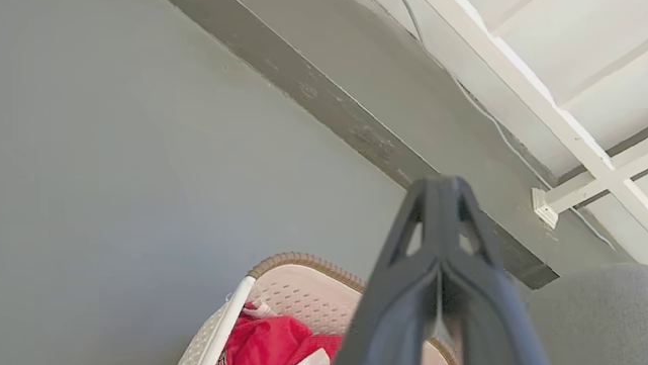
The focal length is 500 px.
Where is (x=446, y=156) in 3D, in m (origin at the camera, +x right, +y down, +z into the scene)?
(0.218, -0.048, 0.864)

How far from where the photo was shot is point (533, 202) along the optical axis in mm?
1003

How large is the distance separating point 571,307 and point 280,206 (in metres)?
0.425

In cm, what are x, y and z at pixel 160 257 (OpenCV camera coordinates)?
(-16.7, 7.7, 56.0)

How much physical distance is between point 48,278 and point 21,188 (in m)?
0.090

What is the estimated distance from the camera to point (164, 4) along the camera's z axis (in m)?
0.728

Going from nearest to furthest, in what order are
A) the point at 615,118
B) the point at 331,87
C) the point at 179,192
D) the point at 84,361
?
1. the point at 84,361
2. the point at 179,192
3. the point at 331,87
4. the point at 615,118

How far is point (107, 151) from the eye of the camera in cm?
58.2

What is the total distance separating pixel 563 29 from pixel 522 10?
18.3 cm

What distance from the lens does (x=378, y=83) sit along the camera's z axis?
2.760 feet

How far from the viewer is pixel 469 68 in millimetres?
1021

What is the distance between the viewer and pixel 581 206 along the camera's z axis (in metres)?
1.173

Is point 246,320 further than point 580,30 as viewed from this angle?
No

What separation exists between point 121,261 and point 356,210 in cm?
34.0

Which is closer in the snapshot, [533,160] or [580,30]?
[580,30]

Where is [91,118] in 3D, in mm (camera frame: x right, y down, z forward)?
(-247, -70, 588)

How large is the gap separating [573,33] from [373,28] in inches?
14.93

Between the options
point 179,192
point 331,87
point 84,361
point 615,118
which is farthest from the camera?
point 615,118

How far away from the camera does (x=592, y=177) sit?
0.917 meters

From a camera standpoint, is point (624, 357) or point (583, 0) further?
point (583, 0)

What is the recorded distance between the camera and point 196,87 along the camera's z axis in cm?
69.4

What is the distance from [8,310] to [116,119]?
0.229m

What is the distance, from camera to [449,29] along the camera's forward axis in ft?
3.216
